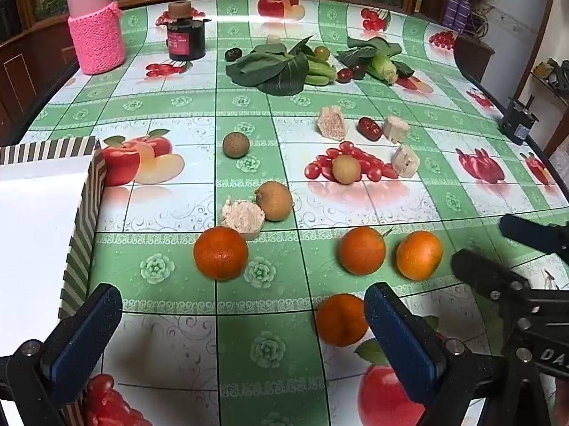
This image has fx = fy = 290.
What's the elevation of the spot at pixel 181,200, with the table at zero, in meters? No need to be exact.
0.00m
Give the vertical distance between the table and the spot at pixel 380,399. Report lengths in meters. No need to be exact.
0.00m
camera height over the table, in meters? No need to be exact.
0.17m
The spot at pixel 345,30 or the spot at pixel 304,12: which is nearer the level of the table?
the spot at pixel 345,30
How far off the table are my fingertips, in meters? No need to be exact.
0.04m
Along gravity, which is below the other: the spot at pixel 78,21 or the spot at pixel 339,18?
the spot at pixel 339,18
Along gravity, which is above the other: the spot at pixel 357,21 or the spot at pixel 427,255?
the spot at pixel 357,21
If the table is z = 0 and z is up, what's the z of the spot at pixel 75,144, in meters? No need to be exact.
0.03m
